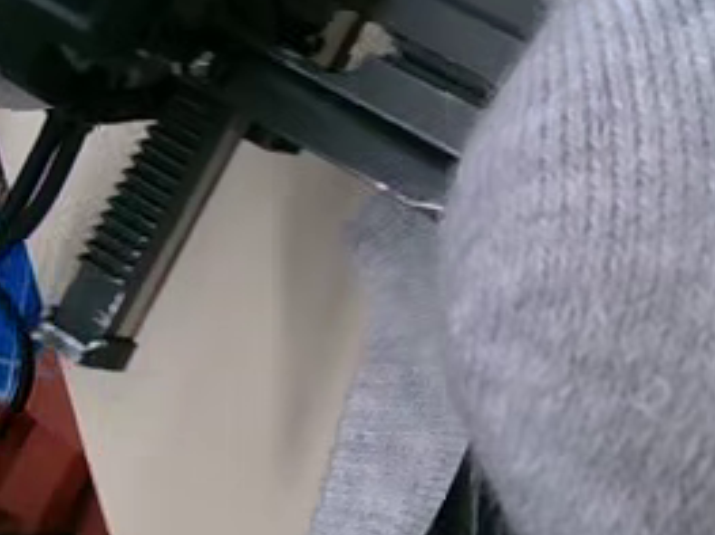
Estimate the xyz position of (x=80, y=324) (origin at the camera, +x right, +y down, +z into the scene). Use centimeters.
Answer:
(-4.1, 0.9, 16.6)

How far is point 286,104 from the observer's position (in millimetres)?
142

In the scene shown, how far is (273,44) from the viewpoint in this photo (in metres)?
0.14

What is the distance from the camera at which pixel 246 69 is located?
5.60 inches

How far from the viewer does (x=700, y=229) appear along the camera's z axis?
0.06m

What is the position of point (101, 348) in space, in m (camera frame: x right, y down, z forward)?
(-0.038, 0.012, 0.165)

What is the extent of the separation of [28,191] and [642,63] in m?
0.22

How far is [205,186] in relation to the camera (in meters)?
0.16

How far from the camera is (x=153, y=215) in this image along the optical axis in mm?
162

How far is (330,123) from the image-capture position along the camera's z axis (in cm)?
14.0

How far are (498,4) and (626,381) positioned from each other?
8.3 centimetres

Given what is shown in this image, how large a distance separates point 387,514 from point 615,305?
0.09 metres

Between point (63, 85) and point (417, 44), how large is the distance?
0.05 metres

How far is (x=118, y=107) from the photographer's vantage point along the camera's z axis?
154 mm

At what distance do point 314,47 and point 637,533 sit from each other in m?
0.10

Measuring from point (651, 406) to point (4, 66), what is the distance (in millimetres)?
113

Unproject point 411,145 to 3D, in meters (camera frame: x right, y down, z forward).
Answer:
(0.007, -0.015, 0.135)

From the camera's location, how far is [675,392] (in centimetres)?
5.7
